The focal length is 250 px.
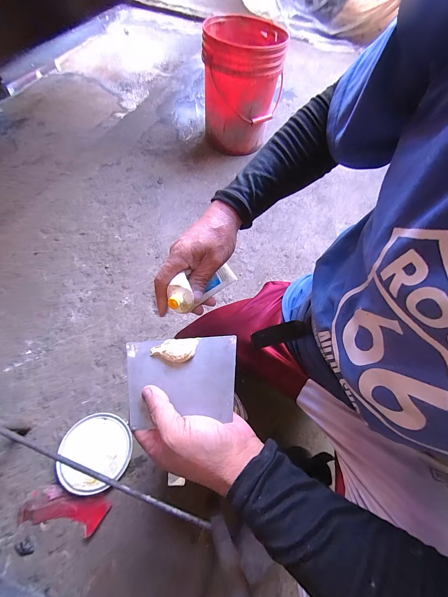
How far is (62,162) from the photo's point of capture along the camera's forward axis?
1.130 metres

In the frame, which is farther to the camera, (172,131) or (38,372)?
(172,131)

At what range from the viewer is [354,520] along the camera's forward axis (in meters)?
0.192

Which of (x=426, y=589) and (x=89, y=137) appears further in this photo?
(x=89, y=137)

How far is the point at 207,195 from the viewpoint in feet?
3.294

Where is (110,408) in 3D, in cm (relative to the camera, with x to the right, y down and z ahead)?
(-27.8, 27.0, 60.7)

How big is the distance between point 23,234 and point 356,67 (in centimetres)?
98.1

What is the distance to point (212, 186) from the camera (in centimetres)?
103.4

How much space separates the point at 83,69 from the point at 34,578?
2.306 meters

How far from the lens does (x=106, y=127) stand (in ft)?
4.408

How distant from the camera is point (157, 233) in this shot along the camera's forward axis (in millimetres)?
879

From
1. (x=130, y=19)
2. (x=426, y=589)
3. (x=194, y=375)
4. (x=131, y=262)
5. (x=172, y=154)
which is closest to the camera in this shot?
(x=426, y=589)

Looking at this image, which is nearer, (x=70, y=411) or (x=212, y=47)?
(x=70, y=411)

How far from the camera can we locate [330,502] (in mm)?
201

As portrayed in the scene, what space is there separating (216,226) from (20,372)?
26.12 inches

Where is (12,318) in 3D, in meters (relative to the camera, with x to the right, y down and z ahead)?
(-0.581, 0.056, 0.680)

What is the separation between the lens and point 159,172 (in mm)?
1030

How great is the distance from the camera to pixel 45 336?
0.668 metres

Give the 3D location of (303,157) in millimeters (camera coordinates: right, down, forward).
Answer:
(100, -178, 312)

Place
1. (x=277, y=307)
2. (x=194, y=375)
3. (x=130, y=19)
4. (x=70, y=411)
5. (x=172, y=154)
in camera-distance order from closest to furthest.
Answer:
(x=194, y=375)
(x=277, y=307)
(x=70, y=411)
(x=172, y=154)
(x=130, y=19)

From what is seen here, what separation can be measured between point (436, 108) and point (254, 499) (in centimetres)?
30.9

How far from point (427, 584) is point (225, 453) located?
14.9 cm

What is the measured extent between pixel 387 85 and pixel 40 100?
6.103 feet
